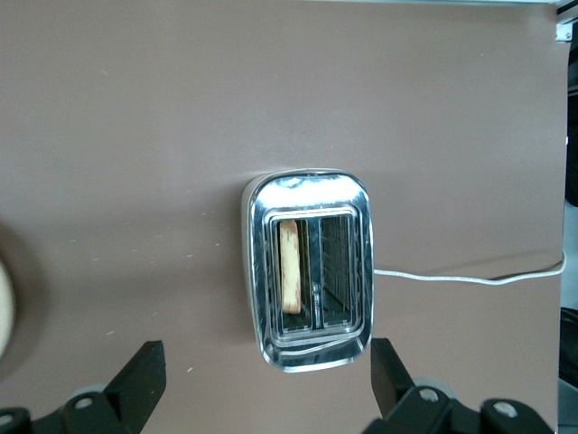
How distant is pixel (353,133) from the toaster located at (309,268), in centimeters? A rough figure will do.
Approx. 29cm.
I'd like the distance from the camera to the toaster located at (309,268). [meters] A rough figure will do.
Approx. 0.43m.
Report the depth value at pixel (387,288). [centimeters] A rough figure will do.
Approx. 65cm.
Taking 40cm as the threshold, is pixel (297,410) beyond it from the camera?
Yes.
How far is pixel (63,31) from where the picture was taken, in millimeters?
Approx. 505mm.
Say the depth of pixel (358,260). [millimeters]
Approx. 443mm.
